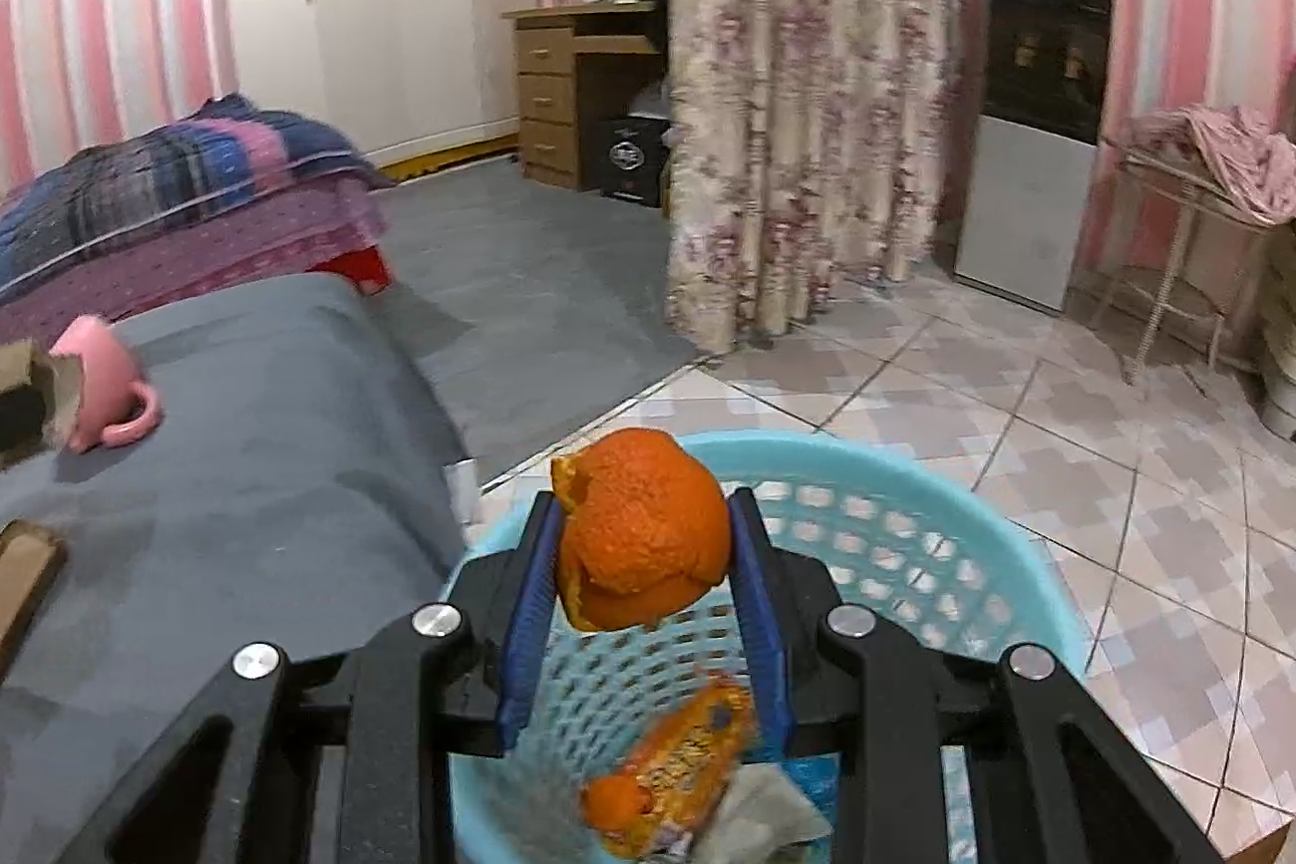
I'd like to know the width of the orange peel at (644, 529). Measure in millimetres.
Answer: 30 mm.
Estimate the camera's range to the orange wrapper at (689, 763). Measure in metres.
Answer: 0.314 m.
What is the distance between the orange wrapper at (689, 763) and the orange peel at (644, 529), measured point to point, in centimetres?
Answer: 31.5 cm.
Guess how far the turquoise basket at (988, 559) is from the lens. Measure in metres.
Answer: 0.233 m.
